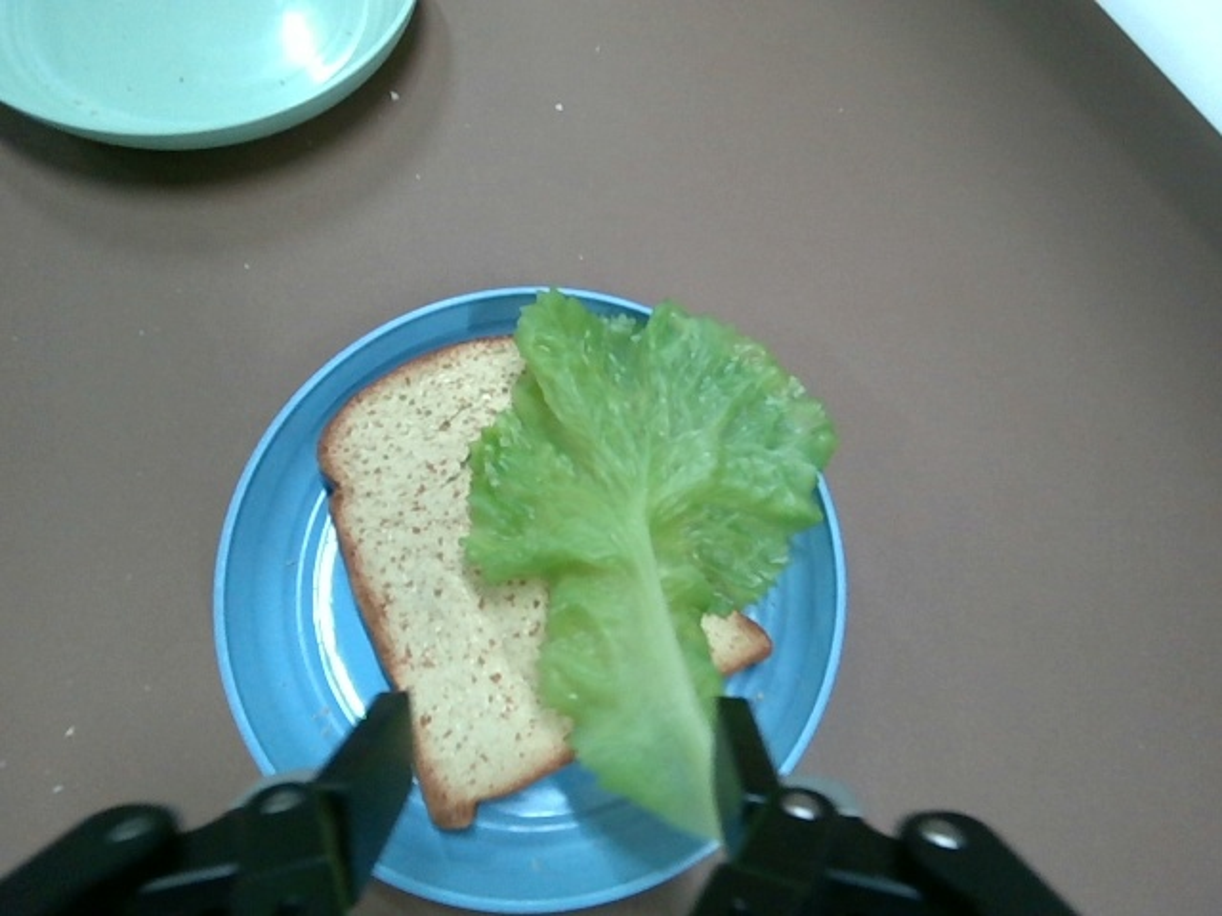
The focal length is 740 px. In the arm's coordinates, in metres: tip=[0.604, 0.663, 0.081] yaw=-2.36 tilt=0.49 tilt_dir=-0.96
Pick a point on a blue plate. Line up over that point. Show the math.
Blue plate: at (287, 651)
Spot straight below the gripper: (561, 733)
Offset right in the picture ~ -0.083 m
Offset up in the picture ~ 0.024 m
Picture right, in the arm's axes = (cos(yaw), sin(yaw)) = (cos(-2.36), sin(-2.36)) = (-0.710, -0.704)
Picture up, in the arm's axes = (-sin(yaw), cos(yaw)) = (0.704, -0.710)
Move = offset right * picture right + offset up * picture up = -0.083 * (-0.710, -0.704) + 0.024 * (0.704, -0.710) = (0.076, 0.041) m
Target = tip + move = (0.604, 0.663) + (0.076, 0.041) = (0.680, 0.704) m
Distance to move = sqrt(0.076**2 + 0.041**2) = 0.086 m
Lined up before moving (within 0.02 m)? 0.086 >= 0.02, so no
